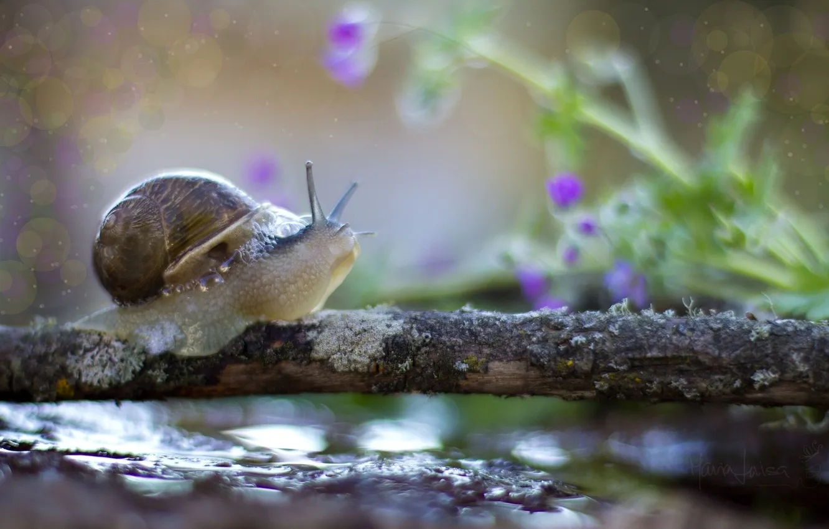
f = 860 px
Judging by eye, the purple flower at (347, 67) is 0.170m from the camera.
The distance from the camera to pixel (765, 241) is 0.146m.
The distance from the camera to pixel (314, 226) comes out to 0.149m.
The z-distance from the camera to pixel (256, 219) is 0.145m.
